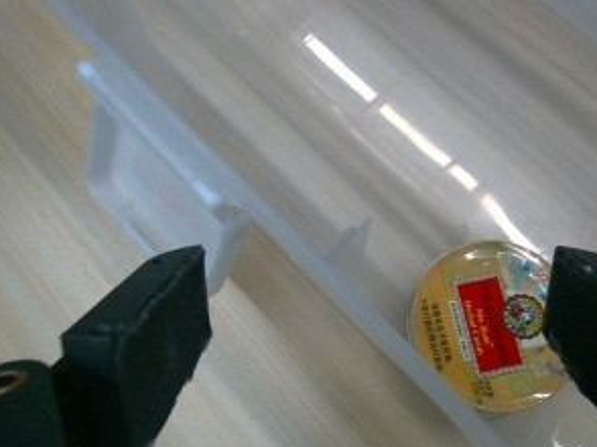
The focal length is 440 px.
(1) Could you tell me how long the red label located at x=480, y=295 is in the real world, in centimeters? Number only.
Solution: 4
